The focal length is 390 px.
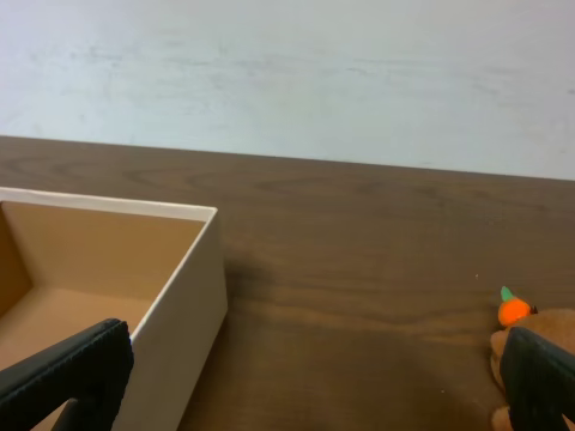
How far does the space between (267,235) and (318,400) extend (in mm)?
203

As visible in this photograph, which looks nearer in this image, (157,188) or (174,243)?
(174,243)

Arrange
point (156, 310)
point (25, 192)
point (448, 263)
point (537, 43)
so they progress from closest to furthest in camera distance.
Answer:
point (156, 310)
point (25, 192)
point (448, 263)
point (537, 43)

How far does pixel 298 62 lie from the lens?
1.756 feet

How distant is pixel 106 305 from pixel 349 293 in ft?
0.695

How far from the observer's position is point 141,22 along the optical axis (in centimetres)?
55.0

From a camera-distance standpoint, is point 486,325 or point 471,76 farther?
point 471,76

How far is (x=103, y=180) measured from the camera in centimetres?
54.6

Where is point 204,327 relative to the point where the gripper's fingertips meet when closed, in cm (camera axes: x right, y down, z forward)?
(-6.3, 4.4, 18.2)

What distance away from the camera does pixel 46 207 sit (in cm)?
30.9

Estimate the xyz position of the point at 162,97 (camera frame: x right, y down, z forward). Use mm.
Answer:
(-190, -181, 604)

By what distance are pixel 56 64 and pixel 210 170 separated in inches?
11.64

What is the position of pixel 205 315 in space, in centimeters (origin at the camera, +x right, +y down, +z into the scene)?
(-5.7, 7.0, 27.5)

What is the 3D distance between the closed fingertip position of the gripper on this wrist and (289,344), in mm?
221

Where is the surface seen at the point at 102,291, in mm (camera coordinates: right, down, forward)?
(-161, 67, 349)

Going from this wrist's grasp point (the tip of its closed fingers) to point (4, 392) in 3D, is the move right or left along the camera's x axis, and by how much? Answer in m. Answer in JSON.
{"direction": "left", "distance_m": 0.050}

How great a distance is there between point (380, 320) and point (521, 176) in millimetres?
386

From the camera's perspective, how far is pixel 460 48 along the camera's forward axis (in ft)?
1.588

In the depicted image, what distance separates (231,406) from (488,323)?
21.9 cm

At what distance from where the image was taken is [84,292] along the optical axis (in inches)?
13.95

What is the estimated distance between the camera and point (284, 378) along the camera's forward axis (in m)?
0.279

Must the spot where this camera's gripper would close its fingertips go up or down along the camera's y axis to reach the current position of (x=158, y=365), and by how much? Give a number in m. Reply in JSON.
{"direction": "down", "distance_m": 0.045}

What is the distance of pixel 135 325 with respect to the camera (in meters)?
0.322

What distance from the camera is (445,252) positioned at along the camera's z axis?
406 mm

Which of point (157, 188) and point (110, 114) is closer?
point (157, 188)

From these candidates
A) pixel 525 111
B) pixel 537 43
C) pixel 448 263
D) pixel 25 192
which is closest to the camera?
pixel 25 192

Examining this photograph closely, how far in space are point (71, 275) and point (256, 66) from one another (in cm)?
36.2
